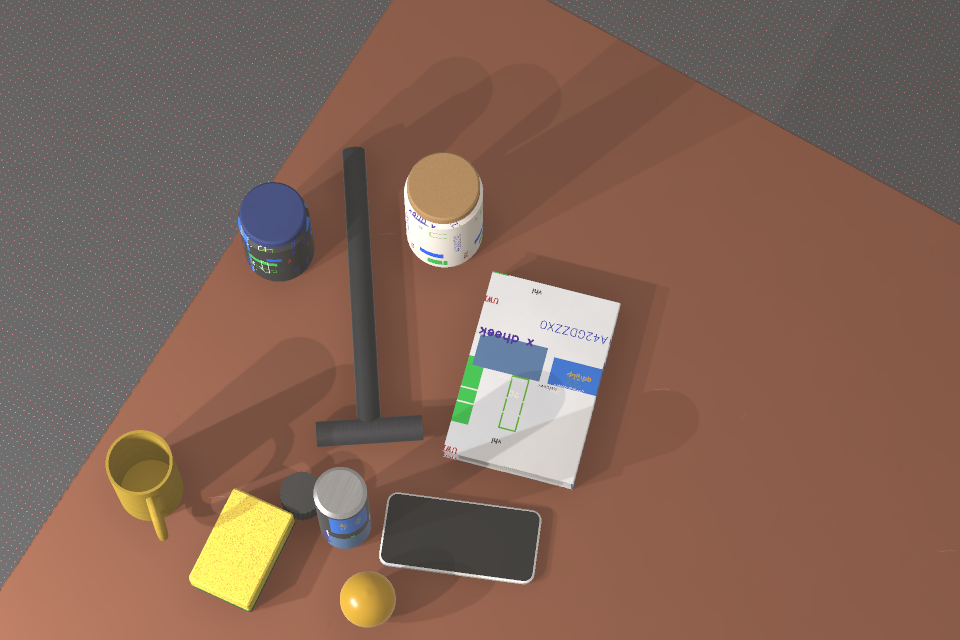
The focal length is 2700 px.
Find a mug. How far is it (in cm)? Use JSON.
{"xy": [145, 477], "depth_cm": 278.6}
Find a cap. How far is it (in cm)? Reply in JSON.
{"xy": [299, 495], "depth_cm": 275.6}
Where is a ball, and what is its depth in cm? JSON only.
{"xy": [367, 599], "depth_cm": 269.3}
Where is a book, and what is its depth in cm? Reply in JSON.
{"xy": [531, 380], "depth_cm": 280.1}
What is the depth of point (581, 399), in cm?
279.5
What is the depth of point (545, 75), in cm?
293.3
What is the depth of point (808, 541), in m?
2.77
